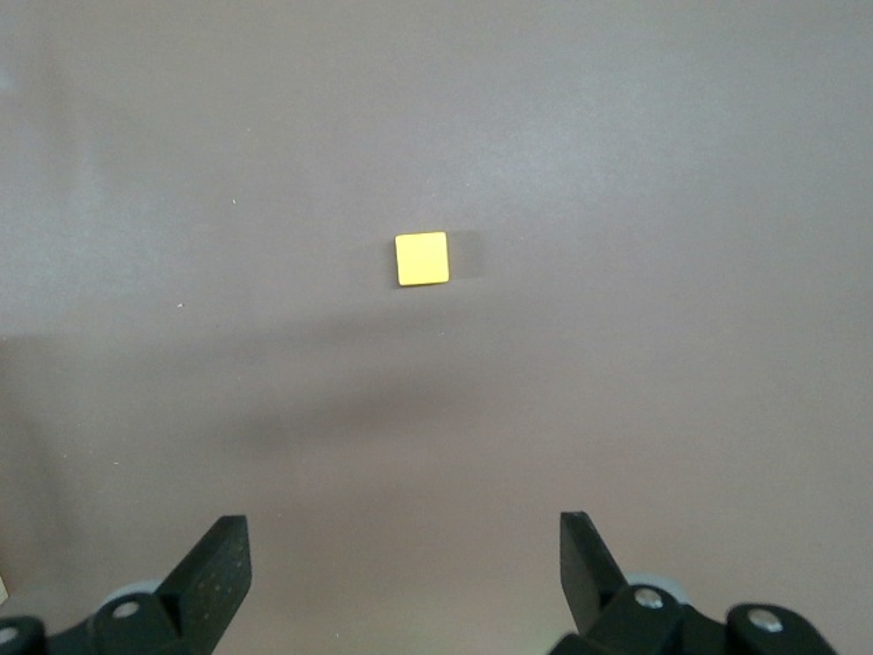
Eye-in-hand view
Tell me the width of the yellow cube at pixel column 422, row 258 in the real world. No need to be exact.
5 cm

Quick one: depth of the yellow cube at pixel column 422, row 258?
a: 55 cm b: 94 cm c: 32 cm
a

